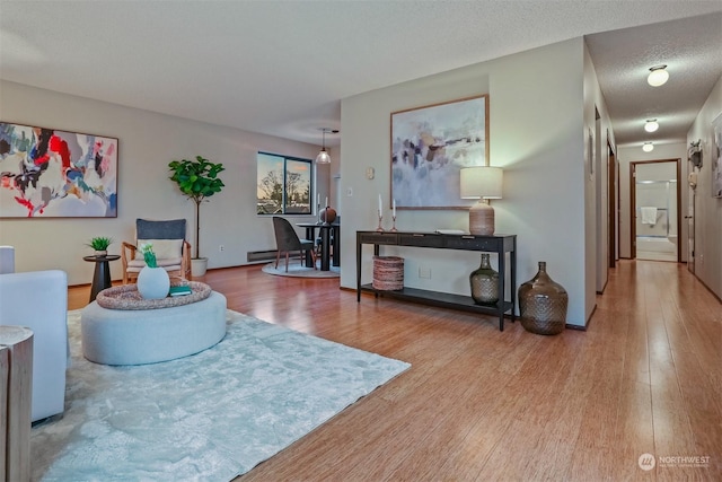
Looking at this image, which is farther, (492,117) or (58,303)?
(492,117)

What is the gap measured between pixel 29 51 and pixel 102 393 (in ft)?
11.1

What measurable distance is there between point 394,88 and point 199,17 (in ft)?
7.10

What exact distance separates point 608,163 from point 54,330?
22.4 feet

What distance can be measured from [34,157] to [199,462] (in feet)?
15.7

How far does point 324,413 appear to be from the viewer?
5.79 feet

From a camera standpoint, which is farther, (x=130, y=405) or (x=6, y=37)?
(x=6, y=37)

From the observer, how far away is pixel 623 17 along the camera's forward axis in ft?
9.14

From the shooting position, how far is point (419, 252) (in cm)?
414

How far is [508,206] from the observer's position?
3.51 metres

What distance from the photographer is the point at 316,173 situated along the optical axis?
26.7 feet

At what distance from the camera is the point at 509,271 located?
357cm

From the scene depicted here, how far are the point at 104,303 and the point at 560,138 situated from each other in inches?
144

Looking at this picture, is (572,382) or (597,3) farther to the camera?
(597,3)

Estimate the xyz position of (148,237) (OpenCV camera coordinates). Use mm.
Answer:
(-2707, -43, 4828)

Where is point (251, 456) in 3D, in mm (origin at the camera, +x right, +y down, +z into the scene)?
(-417, 818, 1439)

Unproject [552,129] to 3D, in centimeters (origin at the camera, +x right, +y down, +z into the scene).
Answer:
(163, -95, 322)

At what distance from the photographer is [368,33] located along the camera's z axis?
3.07m

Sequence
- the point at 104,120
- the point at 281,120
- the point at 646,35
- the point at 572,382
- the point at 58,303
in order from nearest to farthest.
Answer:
the point at 58,303
the point at 572,382
the point at 646,35
the point at 104,120
the point at 281,120

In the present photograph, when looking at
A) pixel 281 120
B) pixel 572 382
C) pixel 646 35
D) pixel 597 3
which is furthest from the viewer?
pixel 281 120

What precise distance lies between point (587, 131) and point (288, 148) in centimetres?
547

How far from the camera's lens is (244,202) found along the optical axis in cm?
679

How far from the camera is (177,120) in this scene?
5770 mm
